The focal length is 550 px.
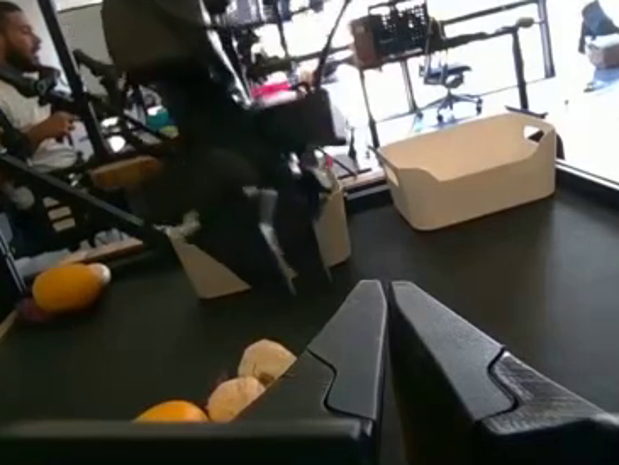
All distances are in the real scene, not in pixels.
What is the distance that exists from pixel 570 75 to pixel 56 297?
4.531 metres

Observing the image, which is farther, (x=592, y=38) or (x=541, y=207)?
(x=592, y=38)

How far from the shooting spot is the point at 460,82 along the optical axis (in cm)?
416.4

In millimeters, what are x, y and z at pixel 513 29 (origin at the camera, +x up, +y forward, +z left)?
(1564, 4125, -1571)

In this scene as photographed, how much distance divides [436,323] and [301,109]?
29.8cm

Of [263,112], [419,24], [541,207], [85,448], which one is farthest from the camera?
[419,24]

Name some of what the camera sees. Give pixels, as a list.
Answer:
- person (9, 41)

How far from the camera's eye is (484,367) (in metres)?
0.069

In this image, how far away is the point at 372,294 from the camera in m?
0.097

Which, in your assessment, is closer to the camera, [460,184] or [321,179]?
[321,179]

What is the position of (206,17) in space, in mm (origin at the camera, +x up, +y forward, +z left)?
(122, 316, 58)

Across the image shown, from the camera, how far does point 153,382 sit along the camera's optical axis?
0.479m

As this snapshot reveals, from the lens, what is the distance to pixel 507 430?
5.4 centimetres

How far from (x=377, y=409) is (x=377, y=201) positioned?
71.6 centimetres

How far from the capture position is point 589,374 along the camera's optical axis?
13.49 inches

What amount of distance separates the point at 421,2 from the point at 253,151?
409.3 centimetres

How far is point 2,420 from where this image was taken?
1.597ft

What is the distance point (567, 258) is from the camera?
48.6 centimetres
